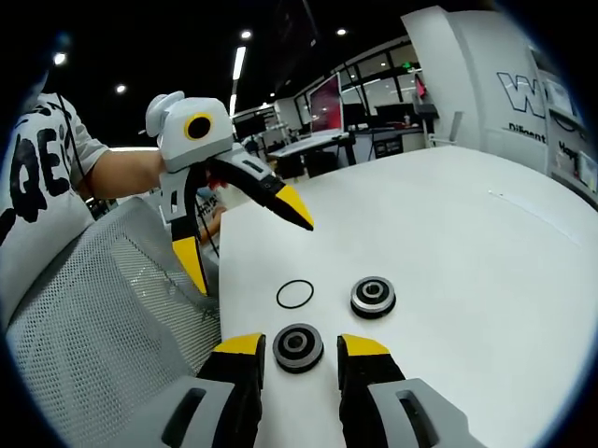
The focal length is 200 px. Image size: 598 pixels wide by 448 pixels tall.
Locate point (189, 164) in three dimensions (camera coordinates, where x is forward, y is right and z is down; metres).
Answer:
(0.167, -0.112, -0.074)

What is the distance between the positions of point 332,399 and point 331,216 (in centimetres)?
29.9

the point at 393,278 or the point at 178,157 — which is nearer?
the point at 178,157

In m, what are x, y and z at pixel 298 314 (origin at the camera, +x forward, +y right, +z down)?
(0.192, -0.002, 0.077)

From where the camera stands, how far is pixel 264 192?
18.6cm

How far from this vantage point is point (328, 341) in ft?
0.516

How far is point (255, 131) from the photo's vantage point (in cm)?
278.9

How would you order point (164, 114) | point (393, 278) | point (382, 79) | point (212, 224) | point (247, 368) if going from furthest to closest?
point (382, 79), point (212, 224), point (393, 278), point (164, 114), point (247, 368)

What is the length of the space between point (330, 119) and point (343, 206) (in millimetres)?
448

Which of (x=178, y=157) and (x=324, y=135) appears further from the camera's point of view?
(x=324, y=135)

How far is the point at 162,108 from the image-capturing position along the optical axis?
0.432 feet

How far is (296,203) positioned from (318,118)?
73.0 cm

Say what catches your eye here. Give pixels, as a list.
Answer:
- loose rubber ring (295,293)

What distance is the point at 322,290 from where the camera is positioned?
21.1 centimetres

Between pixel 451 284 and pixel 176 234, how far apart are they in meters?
0.270

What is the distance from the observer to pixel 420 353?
11.9cm

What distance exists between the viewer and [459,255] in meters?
0.190

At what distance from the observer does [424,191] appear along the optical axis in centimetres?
36.1
